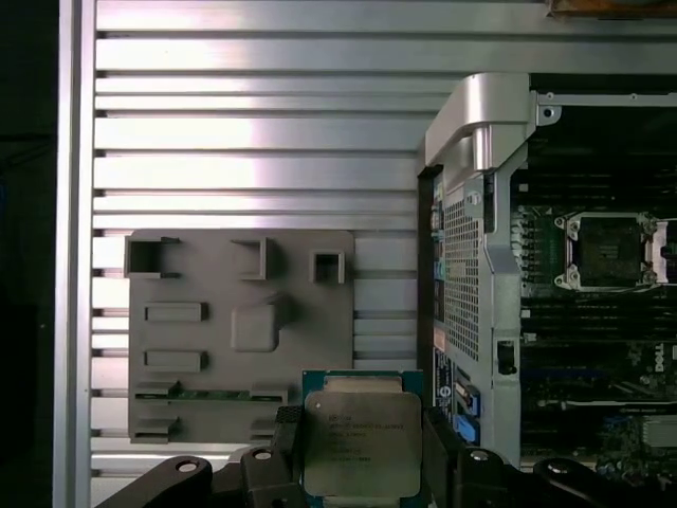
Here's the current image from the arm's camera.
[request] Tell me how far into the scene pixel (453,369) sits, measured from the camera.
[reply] 345 mm.
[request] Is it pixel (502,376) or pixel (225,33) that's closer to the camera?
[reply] Pixel (502,376).
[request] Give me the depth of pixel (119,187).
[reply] 417 mm.
